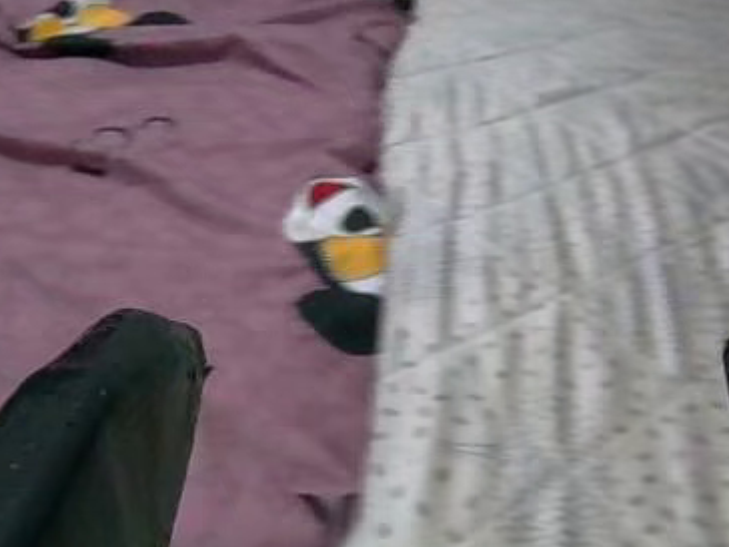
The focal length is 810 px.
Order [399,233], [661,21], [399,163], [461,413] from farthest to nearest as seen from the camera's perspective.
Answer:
[661,21], [399,163], [399,233], [461,413]

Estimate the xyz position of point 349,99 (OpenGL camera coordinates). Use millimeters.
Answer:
(-10, 124, -587)

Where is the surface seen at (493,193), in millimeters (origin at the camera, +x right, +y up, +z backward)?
(91, 56, -569)

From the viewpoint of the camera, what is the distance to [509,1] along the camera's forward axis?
878 millimetres

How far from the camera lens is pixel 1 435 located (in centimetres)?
6.8

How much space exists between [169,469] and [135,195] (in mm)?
404

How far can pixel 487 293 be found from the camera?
18.95 inches

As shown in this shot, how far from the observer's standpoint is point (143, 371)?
3.21 inches

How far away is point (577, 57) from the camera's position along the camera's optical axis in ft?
2.56

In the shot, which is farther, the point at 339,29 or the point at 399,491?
the point at 339,29

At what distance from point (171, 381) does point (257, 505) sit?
0.23 meters

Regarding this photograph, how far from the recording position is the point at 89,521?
0.07 metres

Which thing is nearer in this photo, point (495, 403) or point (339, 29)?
point (495, 403)

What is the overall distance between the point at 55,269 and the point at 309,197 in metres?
0.15

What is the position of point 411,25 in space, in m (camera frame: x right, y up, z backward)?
(0.046, 0.237, -0.788)

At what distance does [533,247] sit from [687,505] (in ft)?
0.65

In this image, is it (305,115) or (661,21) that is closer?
(305,115)

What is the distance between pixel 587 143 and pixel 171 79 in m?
0.32

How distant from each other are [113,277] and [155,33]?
28.3 centimetres

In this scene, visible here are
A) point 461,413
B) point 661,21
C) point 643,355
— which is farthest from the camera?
point 661,21

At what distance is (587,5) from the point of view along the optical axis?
2.957 ft

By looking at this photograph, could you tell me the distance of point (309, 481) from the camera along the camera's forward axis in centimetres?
33.6

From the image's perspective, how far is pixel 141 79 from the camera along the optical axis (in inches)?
23.18
